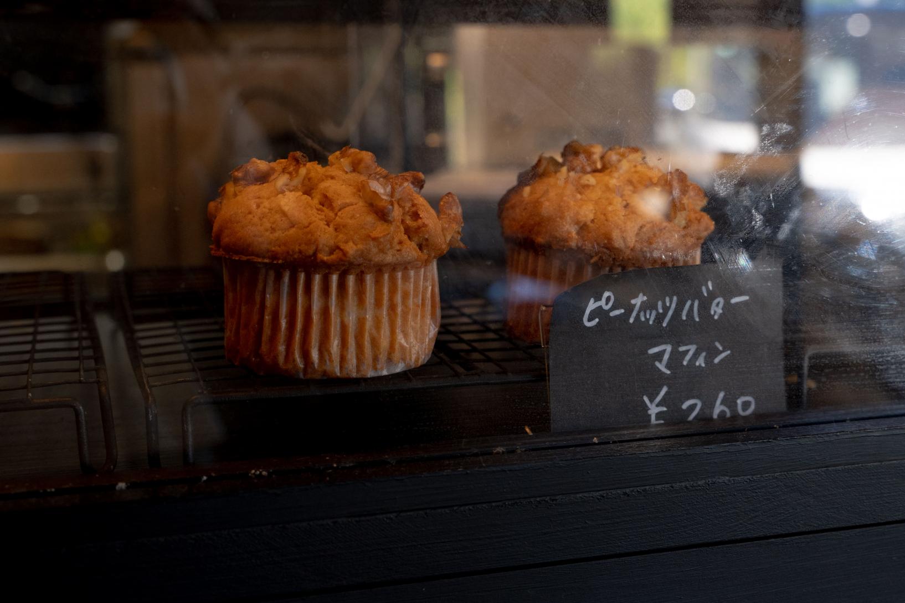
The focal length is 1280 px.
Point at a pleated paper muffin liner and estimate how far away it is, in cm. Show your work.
Position in the image: (328, 320)
Opposite edges: (225, 316), (439, 321)
Size in the image = sqrt((439 - 225)^2 + (321 - 316)^2) = 214 px
Real size: about 7.1 cm
Distance = focal length * real size / size in the image = 1280 * 7.1 / 214 = 42.5 cm
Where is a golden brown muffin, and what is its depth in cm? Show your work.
Position in the image: (330, 266)
Opposite edges: (215, 243), (437, 288)
Size in the image = sqrt((437 - 215)^2 + (288 - 243)^2) = 227 px
Real size: about 7.5 cm
Distance = focal length * real size / size in the image = 1280 * 7.5 / 227 = 42.3 cm
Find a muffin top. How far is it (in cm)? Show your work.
Position in the image: (330, 214)
Opposite edges: (207, 208), (461, 221)
Size in the image = sqrt((461 - 207)^2 + (221 - 208)^2) = 254 px
Real size: about 8.3 cm
Distance = focal length * real size / size in the image = 1280 * 8.3 / 254 = 41.8 cm
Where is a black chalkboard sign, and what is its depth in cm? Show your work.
Position in the image: (667, 347)
Opposite edges: (551, 367), (781, 327)
Size in the image = sqrt((781 - 551)^2 + (367 - 327)^2) = 233 px
Real size: about 6.7 cm
Distance = focal length * real size / size in the image = 1280 * 6.7 / 233 = 36.8 cm
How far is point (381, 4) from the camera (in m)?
0.52
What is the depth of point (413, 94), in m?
0.53
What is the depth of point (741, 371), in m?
0.38
